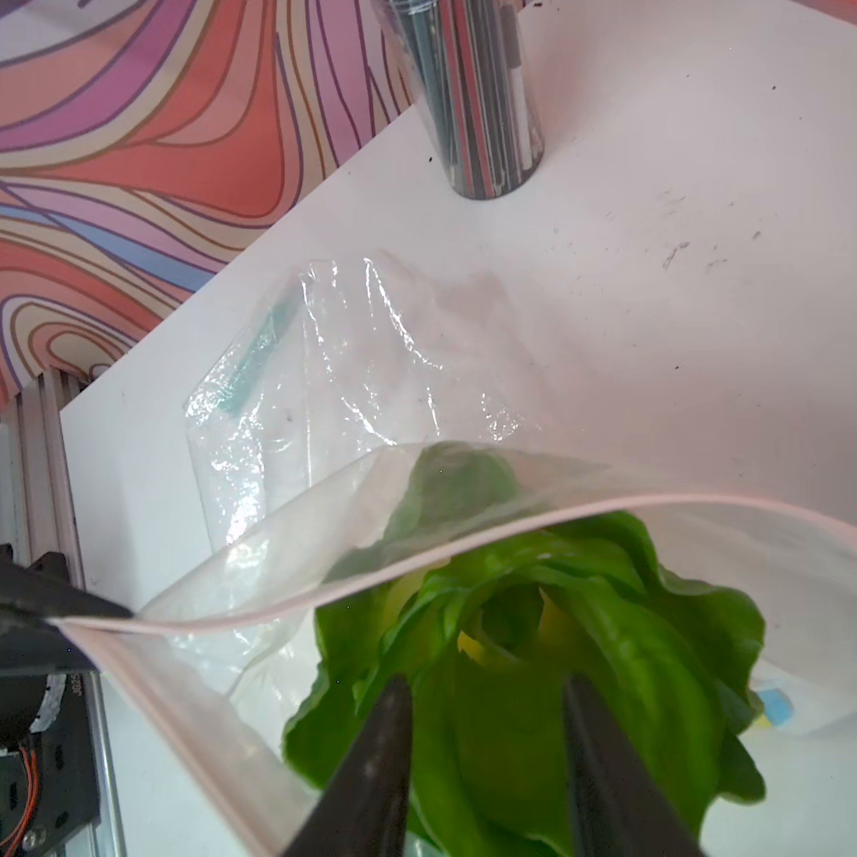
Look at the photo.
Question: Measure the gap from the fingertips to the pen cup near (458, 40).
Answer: 34.2 centimeters

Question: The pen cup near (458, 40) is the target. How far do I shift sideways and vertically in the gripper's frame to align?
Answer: left: 1.9 centimeters / up: 15.6 centimeters

